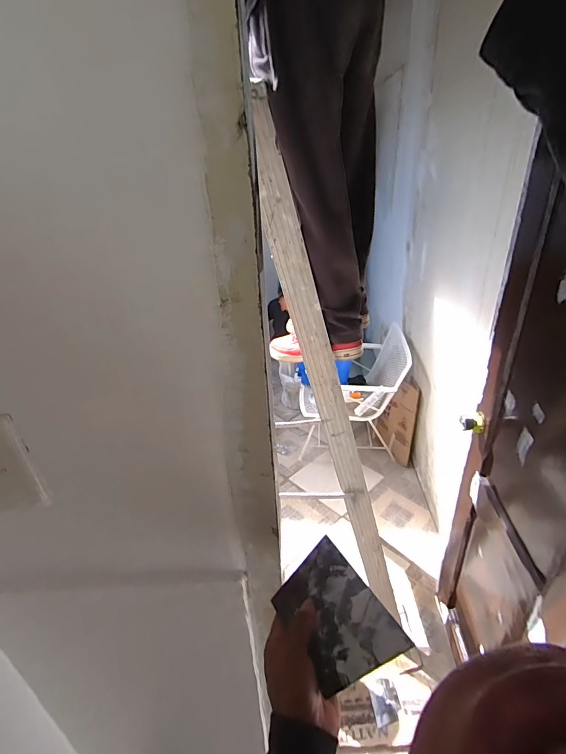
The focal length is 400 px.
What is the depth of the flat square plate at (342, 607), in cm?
43.8
